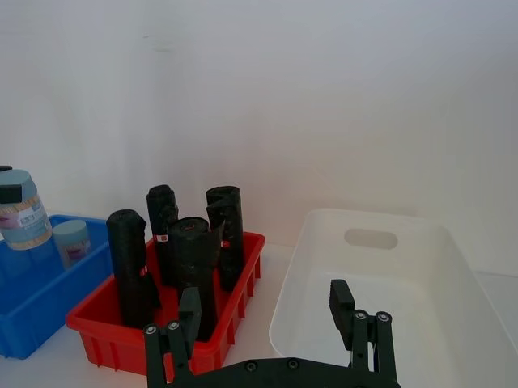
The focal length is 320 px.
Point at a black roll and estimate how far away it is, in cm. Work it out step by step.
Location: (137, 290)
Opposite edges: (113, 272), (146, 266)
Apparent span = √((146 - 113)² + (272 - 266)²) = 34 px
Actual span ≈ 3.8 cm
Depth = focal length × actual span / apparent span = 320 × 3.8 / 34 = 35.8 cm
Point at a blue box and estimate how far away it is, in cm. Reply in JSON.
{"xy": [40, 291], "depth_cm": 38.6}
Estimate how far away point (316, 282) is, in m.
0.496
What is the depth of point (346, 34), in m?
0.458
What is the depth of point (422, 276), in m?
0.468
